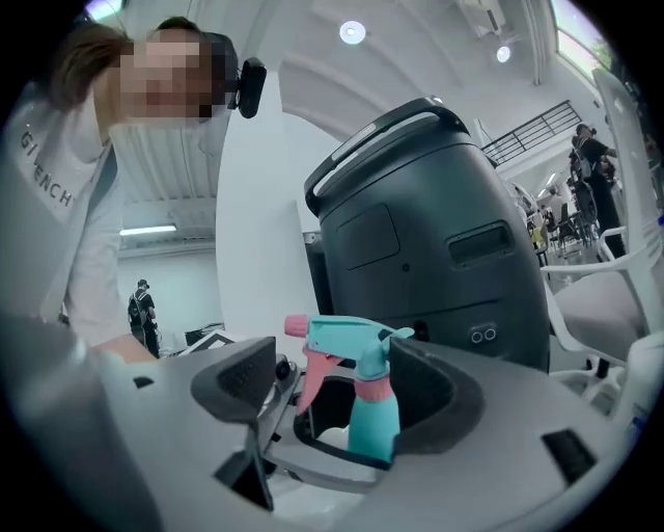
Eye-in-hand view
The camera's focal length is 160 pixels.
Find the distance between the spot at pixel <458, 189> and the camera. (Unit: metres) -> The distance from the camera to the spot at pixel <458, 189> is 0.232 m.
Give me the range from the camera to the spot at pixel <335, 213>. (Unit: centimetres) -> Seen from the camera, the spot at pixel <335, 213> lies at a depth of 43.0 cm.
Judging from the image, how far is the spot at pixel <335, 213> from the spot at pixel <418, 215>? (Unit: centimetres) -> distance from the spot at pixel <335, 213> to the spot at pixel <418, 215> is roughly 22.5 cm
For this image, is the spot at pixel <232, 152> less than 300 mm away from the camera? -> no
